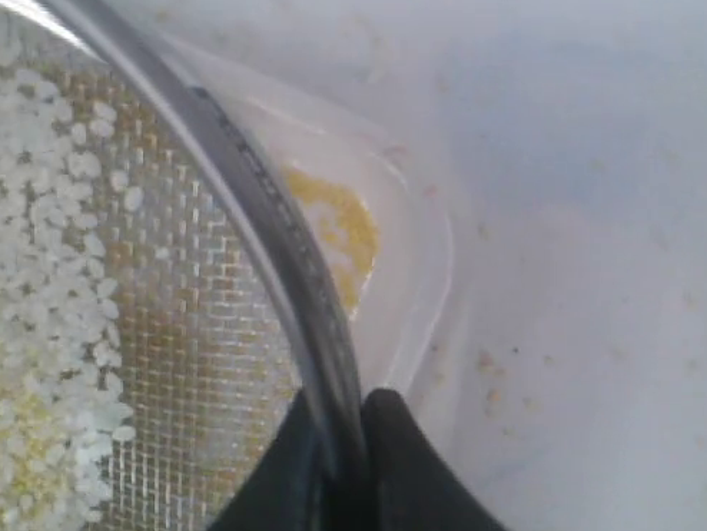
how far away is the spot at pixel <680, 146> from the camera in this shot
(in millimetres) Roughly 156 millimetres from the viewpoint.
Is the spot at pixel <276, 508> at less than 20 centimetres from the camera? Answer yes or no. yes
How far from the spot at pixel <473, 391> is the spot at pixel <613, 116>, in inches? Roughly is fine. Roughly 3 inches.
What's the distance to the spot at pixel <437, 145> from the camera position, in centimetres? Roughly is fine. About 16 centimetres.
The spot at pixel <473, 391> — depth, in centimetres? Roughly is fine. Maybe 17 centimetres.
